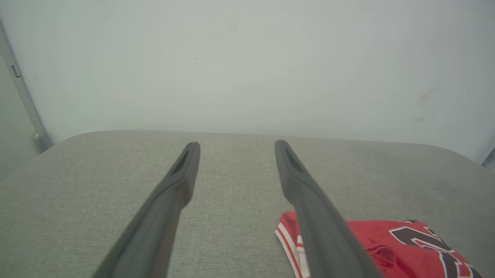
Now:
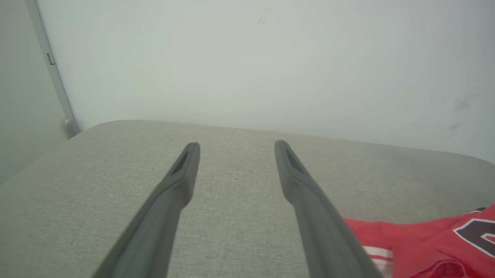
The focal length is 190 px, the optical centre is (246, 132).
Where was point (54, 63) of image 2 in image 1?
[20, 75]
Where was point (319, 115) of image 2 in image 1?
[295, 115]
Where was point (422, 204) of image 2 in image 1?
[387, 195]
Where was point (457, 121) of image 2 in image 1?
[423, 114]
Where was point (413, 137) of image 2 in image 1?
[384, 131]
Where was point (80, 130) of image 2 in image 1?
[52, 144]
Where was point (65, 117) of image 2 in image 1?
[36, 131]
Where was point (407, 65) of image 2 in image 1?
[373, 65]
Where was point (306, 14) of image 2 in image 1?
[276, 19]
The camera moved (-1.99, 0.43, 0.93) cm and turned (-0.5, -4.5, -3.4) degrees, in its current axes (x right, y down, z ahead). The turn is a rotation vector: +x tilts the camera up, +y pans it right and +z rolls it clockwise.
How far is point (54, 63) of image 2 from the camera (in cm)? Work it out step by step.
Same point in image 1: (20, 75)
Lens distortion: too large to triangulate
Depth ≈ 60.4 cm
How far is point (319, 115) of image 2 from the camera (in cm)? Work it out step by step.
Same point in image 1: (295, 115)
Lens distortion: small
Corrected for the turn = (295, 115) rotated by (0.5, 4.5, 3.4) degrees = (312, 116)
Shift in x = 312 − 319 = -7 px, too small to triangulate
Depth ≈ 65.9 cm
